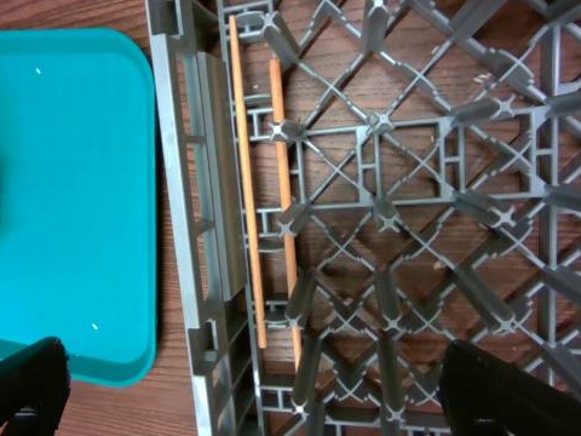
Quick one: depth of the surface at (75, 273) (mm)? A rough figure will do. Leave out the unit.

342

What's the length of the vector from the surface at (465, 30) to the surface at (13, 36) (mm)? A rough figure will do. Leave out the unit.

339

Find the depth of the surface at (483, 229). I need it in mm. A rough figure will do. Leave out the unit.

282

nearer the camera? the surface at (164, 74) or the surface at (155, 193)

surface at (164, 74)

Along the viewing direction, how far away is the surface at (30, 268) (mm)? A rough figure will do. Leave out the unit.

350

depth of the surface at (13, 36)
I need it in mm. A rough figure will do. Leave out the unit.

302

